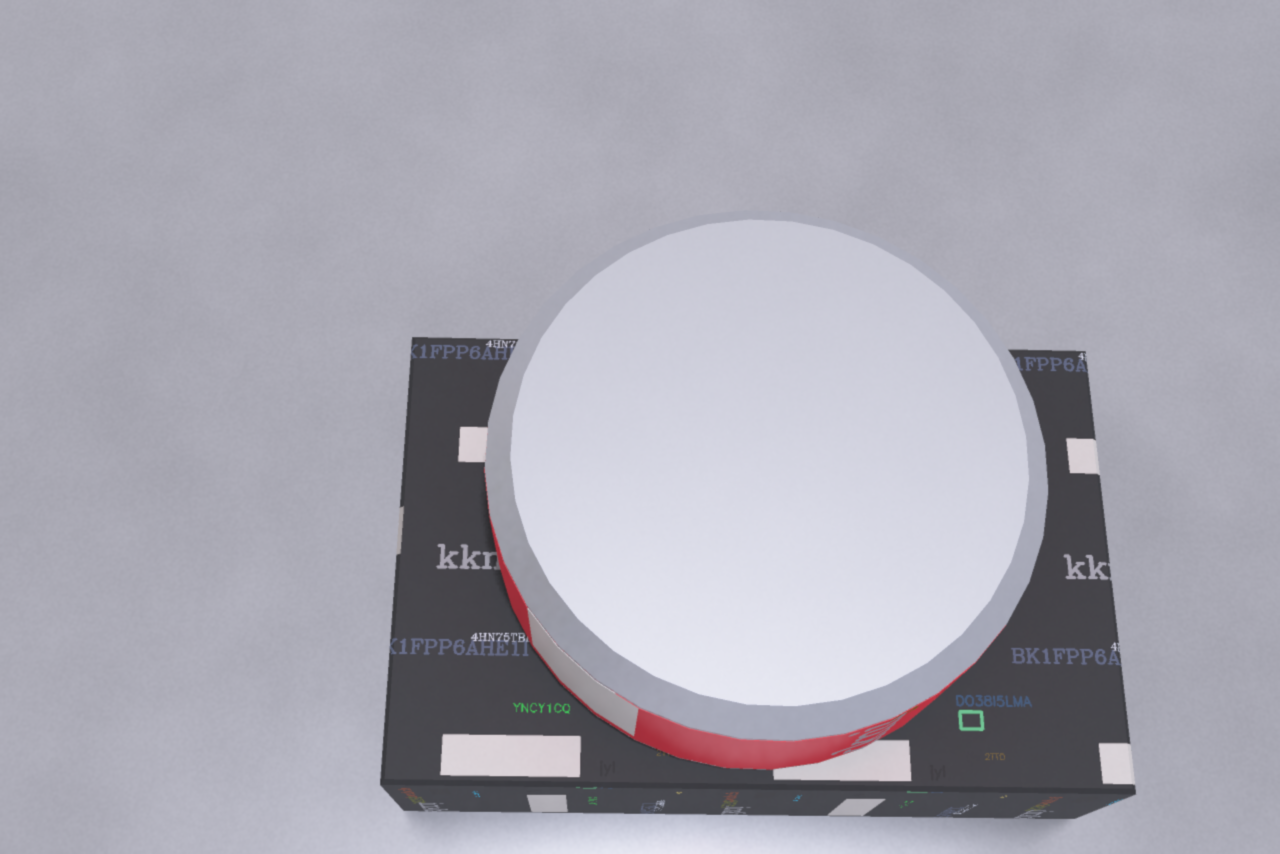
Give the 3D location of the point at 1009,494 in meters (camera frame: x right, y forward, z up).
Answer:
(0.054, 0.217, -0.010)

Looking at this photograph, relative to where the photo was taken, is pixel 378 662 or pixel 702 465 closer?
pixel 702 465

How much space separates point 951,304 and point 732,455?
43mm

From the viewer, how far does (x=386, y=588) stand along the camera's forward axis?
0.280m

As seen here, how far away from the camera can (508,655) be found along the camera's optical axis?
241mm

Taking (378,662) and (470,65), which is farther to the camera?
(470,65)

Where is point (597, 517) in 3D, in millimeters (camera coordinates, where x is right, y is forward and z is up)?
(-6, 214, -13)

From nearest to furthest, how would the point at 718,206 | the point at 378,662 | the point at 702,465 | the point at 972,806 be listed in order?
the point at 702,465 < the point at 972,806 < the point at 378,662 < the point at 718,206

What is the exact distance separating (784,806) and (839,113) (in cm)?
15.2

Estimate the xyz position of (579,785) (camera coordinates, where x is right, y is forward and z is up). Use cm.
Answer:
(-1.0, 23.5, -5.7)

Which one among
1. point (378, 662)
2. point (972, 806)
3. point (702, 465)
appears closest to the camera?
point (702, 465)

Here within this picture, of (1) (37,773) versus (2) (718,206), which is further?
(2) (718,206)

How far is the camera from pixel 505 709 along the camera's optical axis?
0.238 m

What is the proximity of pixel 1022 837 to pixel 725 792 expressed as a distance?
6.4 centimetres

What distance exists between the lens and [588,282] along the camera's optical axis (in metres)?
0.228

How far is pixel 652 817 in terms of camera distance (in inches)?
10.47

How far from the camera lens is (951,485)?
21.7 centimetres

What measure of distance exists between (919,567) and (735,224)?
6.1 cm

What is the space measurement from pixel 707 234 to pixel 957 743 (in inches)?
3.59

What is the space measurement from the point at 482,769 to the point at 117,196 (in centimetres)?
15.3

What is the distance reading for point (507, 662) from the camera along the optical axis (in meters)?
0.241

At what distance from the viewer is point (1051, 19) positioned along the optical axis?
334mm

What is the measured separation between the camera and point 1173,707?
276 mm
